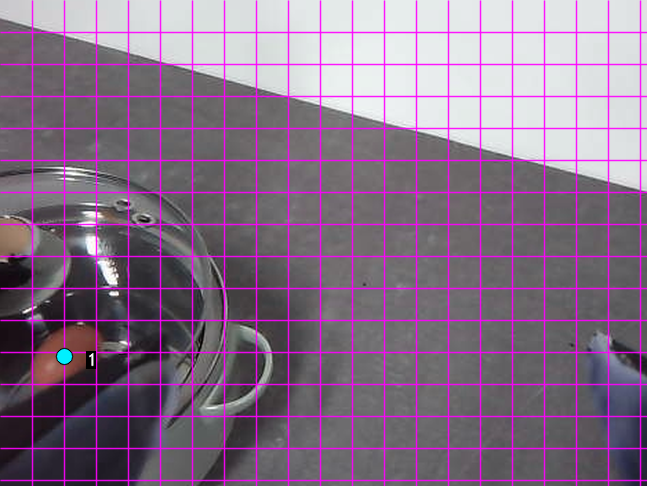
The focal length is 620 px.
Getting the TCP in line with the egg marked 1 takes 21.3 cm left and 16.0 cm down.
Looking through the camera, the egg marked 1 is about 41.9 cm away.
